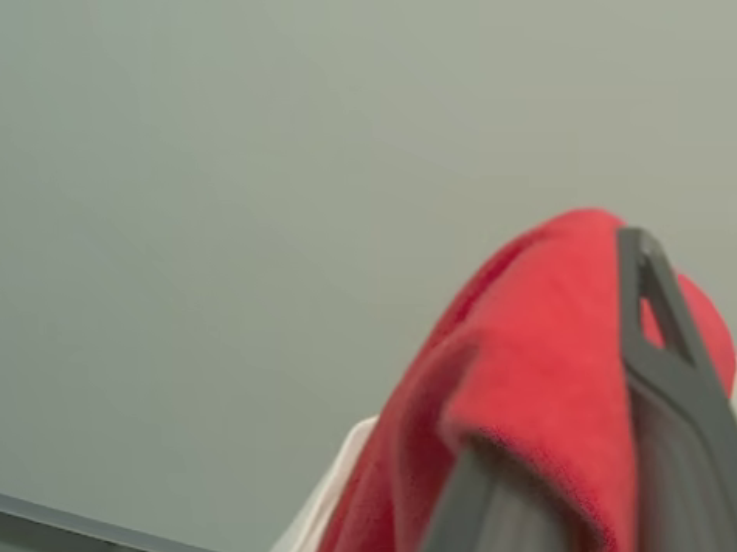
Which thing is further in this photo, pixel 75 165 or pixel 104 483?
pixel 104 483

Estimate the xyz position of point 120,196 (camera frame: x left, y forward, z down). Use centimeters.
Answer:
(19.1, 67.1, -6.6)

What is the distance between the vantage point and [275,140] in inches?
24.03

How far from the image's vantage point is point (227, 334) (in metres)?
0.69

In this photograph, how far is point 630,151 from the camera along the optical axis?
52.6 centimetres

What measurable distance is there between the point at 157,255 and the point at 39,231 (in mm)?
101

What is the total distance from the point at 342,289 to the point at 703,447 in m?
0.58

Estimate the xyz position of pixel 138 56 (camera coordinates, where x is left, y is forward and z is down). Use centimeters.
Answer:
(16.8, 61.6, -16.6)

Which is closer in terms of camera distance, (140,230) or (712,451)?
(712,451)

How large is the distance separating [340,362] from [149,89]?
10.23 inches

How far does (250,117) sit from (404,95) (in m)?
0.12

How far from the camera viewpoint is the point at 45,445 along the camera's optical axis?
0.79 meters

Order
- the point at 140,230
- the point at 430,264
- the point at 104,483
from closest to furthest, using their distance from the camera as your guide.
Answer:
1. the point at 430,264
2. the point at 140,230
3. the point at 104,483

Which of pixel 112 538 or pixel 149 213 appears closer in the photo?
pixel 149 213

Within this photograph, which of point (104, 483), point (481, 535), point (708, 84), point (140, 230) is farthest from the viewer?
point (104, 483)

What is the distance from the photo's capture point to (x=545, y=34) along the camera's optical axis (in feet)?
1.68

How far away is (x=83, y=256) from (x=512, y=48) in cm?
39.7

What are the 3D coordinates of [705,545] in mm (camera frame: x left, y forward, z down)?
(-27, 61, 23)

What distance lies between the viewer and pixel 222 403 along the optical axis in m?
0.72

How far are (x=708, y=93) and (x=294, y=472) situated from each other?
0.48 m

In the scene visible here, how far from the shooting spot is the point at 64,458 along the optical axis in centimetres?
79.3

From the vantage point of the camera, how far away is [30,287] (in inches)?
28.80

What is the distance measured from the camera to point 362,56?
562 millimetres
